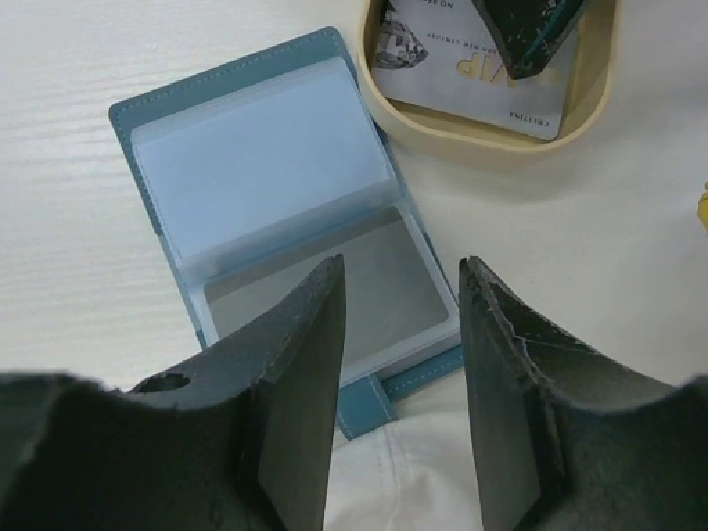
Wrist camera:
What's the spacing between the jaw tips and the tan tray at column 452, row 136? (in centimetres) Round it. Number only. 11
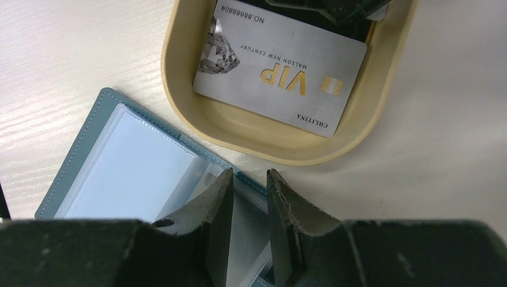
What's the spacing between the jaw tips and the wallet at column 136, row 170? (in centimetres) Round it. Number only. 7
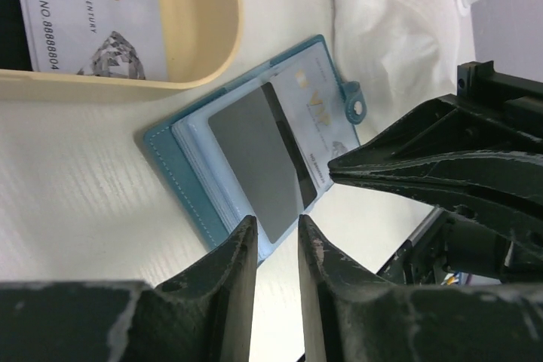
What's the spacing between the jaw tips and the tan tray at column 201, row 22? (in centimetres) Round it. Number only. 10
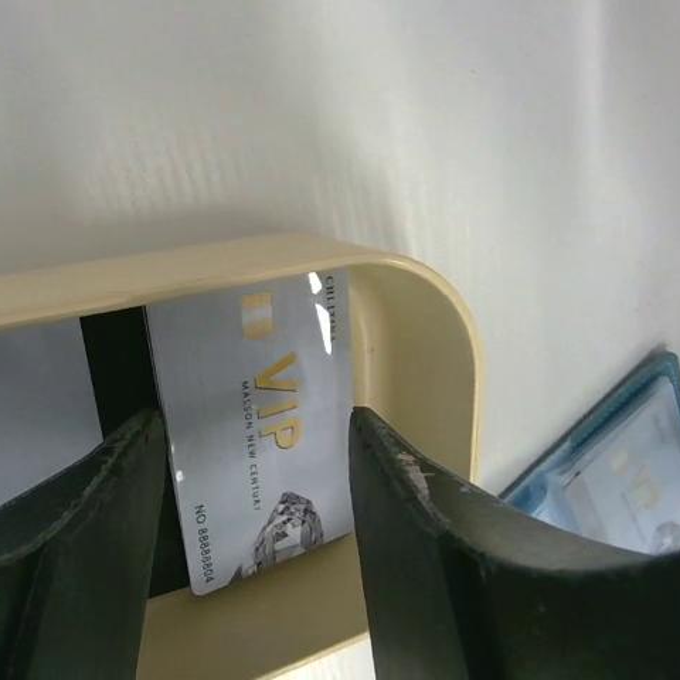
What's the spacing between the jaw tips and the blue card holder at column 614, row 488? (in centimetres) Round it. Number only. 17
